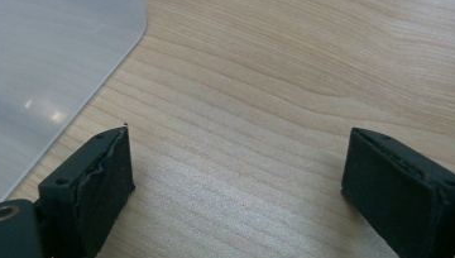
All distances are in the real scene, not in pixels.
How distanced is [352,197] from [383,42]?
0.089 meters

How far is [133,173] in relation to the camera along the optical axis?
104 millimetres

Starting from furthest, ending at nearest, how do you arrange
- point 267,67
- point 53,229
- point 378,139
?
1. point 267,67
2. point 378,139
3. point 53,229

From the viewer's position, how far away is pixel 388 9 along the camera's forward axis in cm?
15.4

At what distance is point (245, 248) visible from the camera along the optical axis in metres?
0.095

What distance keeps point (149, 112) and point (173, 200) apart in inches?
1.55

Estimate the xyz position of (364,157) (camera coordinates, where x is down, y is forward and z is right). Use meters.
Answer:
(0.008, 0.081, 0.039)

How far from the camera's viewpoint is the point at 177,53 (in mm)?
133

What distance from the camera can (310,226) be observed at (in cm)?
9.9

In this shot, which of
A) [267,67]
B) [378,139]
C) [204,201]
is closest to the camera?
[378,139]

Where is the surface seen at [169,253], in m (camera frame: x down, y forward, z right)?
(0.042, 0.092, -0.019)

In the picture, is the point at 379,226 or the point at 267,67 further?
the point at 267,67

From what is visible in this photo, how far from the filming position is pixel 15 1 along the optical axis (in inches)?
5.68

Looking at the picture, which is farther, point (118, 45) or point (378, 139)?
point (118, 45)

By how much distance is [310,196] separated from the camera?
4.11 inches

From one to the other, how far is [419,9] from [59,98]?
19.1 centimetres

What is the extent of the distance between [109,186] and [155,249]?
33mm

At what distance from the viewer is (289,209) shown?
4.01 inches

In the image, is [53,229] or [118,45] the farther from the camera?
[118,45]

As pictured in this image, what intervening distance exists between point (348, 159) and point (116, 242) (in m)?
0.081

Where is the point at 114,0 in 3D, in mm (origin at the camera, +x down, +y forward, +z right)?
(-72, 149, -63)

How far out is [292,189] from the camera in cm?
10.5

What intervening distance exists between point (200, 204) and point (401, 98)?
101mm
